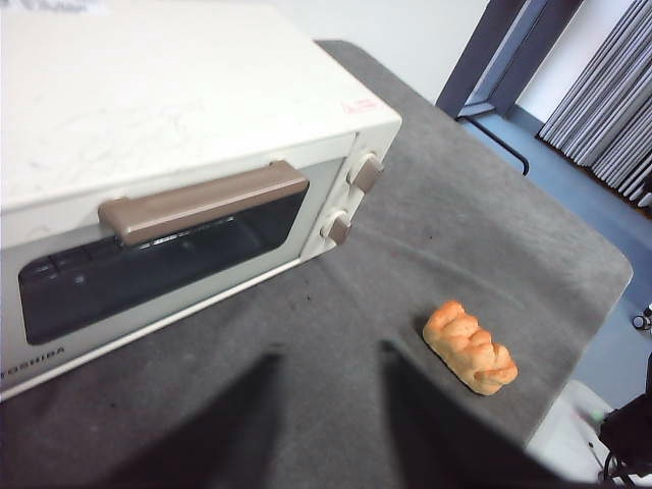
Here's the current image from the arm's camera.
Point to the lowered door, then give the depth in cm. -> I'd need a view that shows the lowered door, and this one doesn't.
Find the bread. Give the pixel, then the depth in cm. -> x=470, y=347, 49 centimetres
